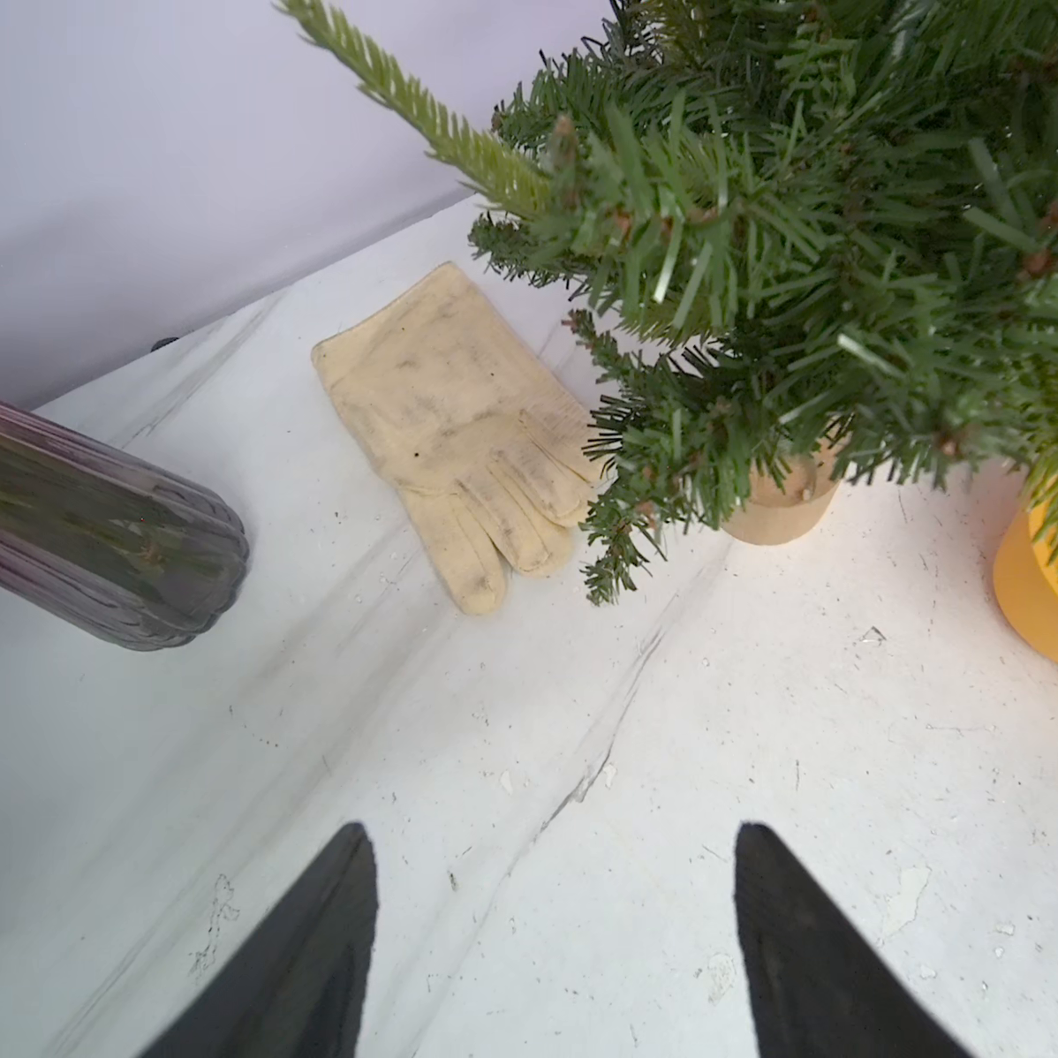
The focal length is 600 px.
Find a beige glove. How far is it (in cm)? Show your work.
Location: (466, 423)
Endpoints: (393, 483), (556, 381)
Span in the image = sqrt((556 - 393)**2 + (483 - 381)**2) = 192 px
Real span ~ 12.8 cm
Depth = focal length * real span / span in the image = 600 * 12.8 / 192 = 40.0 cm
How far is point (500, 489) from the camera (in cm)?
38.3
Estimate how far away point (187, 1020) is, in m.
0.060
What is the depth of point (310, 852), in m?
0.325
